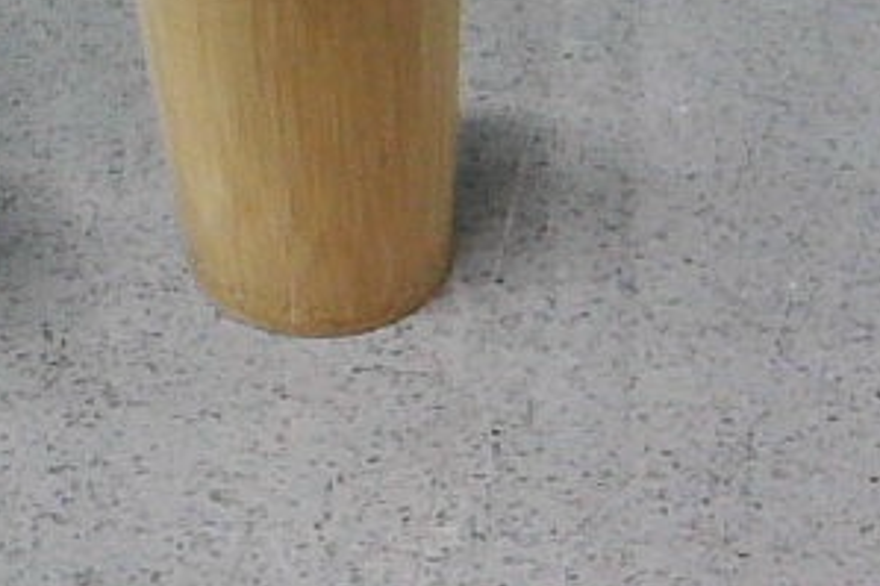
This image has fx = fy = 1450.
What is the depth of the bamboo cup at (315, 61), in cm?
37.0
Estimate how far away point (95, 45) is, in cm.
49.9
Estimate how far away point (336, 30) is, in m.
0.35
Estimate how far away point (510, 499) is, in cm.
38.8
